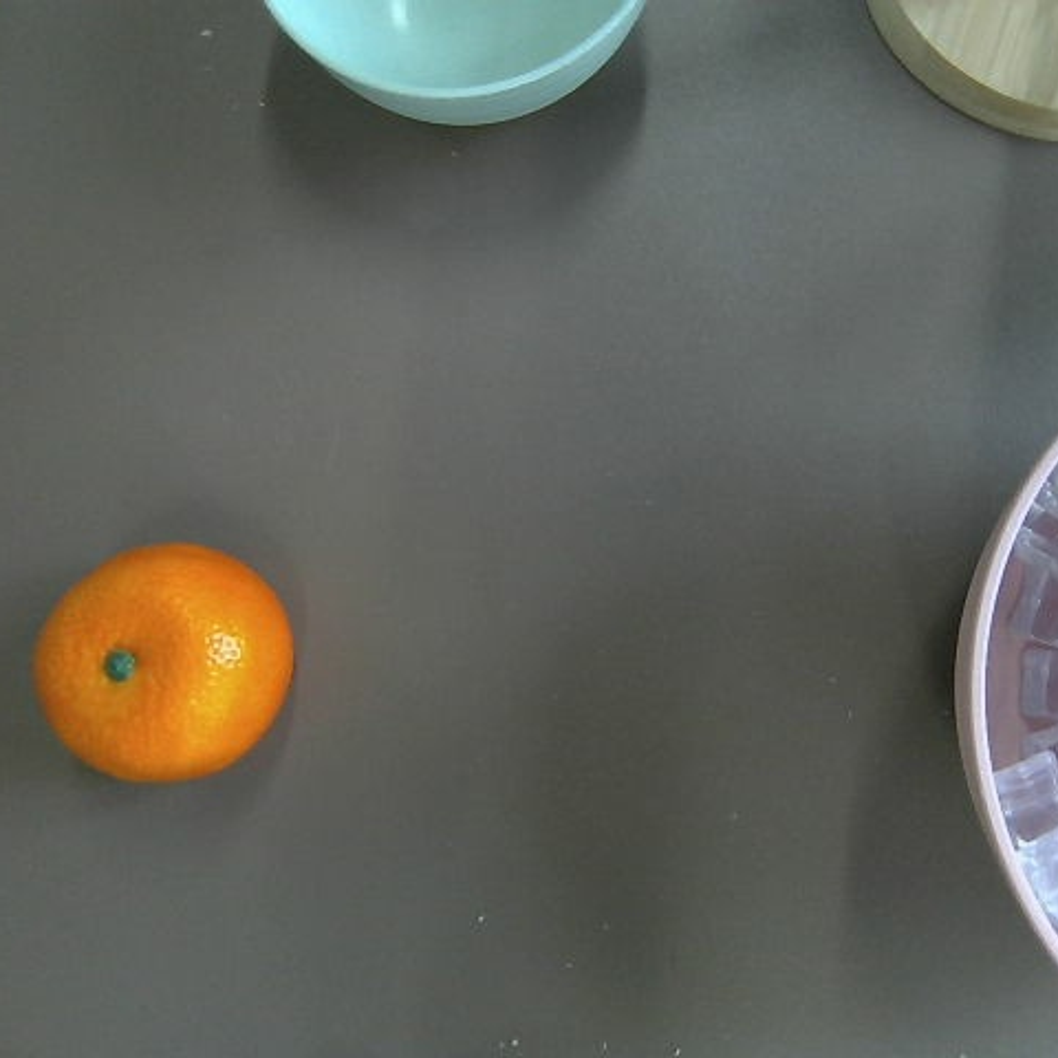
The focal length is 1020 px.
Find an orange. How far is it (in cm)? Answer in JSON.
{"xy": [162, 671], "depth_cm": 29.3}
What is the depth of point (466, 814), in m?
0.335
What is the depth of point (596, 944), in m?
0.327
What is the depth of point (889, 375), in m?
0.342
